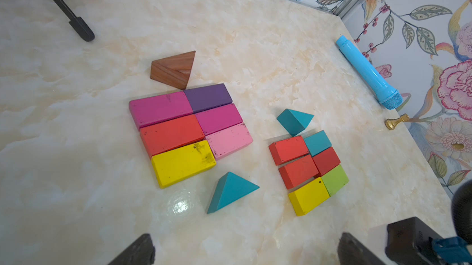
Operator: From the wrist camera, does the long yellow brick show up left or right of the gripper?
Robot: Left.
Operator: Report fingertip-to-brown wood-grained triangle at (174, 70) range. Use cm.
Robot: Approx. 19.5 centimeters.
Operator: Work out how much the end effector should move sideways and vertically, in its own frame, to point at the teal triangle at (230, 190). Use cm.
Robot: Left: 1.7 centimeters, down: 4.5 centimeters.
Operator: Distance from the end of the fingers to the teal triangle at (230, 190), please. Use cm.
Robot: Approx. 10.0 centimeters.
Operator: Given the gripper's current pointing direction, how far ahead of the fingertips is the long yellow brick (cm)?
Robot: Approx. 10.1 centimeters.
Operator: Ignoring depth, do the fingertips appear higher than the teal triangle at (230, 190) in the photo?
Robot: No.
